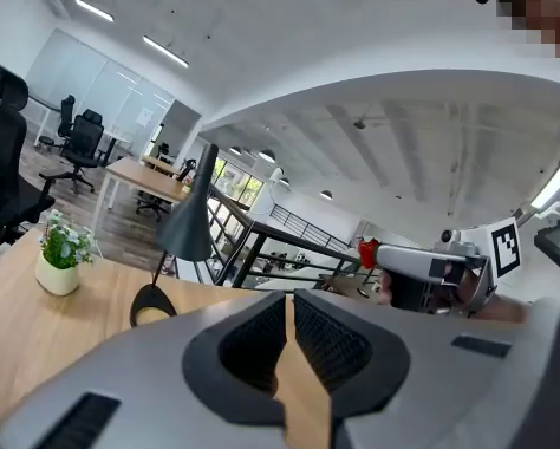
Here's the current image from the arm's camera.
the point at [135, 129] depth estimate: 11.2 feet
the point at [206, 248] depth estimate: 1.3 feet
the strawberry at [368, 252] depth estimate: 0.6 feet
the point at [314, 337] depth estimate: 0.3 feet
